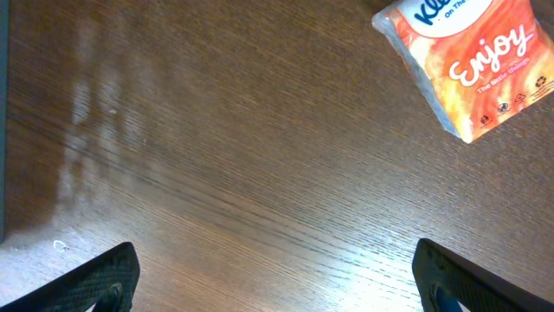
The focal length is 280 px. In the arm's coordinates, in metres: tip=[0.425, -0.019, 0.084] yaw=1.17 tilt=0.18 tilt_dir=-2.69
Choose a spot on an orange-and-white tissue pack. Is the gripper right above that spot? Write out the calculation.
Orange-and-white tissue pack: at (473, 46)
Spot straight below the gripper: (296, 163)
Gap right in the image: about 0.075 m
Gap up in the image: about 0.070 m
Image right, in the arm's axes = (cos(yaw), sin(yaw)) = (cos(1.17), sin(1.17)) = (0.390, 0.921)
Image up, in the arm's axes = (-sin(yaw), cos(yaw)) = (-0.921, 0.390)
Move = gap right * image right + gap up * image up = 0.075 * (0.390, 0.921) + 0.070 * (-0.921, 0.390) = (-0.035, 0.096) m
New position = tip + move = (0.425, -0.019) + (-0.035, 0.096) = (0.390, 0.077) m
Length of the move = sqrt((-0.035)^2 + 0.096^2) = 0.102 m
Lined up (within 0.02 m)? 0.102 >= 0.02, so no
